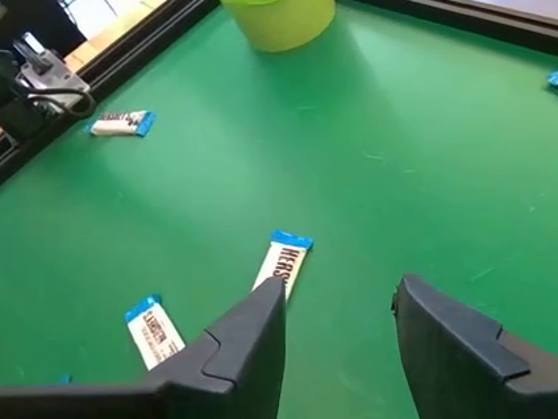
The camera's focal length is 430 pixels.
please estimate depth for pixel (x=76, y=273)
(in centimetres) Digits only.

40.4

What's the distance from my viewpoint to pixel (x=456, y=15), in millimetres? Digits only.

399

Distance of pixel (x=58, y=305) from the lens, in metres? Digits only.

0.390

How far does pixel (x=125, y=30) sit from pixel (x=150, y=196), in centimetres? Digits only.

33.3

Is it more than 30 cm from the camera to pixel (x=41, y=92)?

yes

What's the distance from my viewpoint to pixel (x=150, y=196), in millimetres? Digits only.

426

